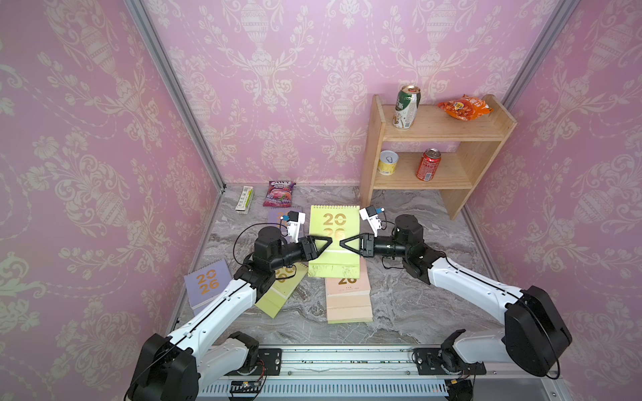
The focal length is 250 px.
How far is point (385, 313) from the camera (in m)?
0.85
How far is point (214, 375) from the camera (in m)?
0.54
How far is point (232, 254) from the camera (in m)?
0.67
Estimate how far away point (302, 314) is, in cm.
84.8
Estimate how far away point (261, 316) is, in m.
0.84
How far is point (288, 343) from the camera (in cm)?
79.4
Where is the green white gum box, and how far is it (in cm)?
(243, 204), 109.5 cm
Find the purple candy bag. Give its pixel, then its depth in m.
(279, 194), 1.146 m
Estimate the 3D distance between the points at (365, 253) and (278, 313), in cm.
40.1
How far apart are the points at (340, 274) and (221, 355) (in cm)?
34.8
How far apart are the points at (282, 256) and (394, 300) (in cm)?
46.4
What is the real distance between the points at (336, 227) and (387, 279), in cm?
33.9
